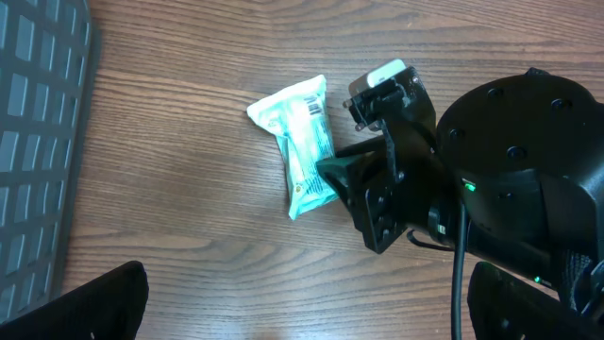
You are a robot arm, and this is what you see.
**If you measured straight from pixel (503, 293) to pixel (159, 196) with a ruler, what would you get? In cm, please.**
31.5 cm

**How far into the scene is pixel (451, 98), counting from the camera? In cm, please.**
35.6 cm

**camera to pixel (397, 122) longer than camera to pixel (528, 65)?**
nope

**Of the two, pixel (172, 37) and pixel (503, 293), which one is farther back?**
pixel (172, 37)

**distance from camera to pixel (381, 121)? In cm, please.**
20.5 cm

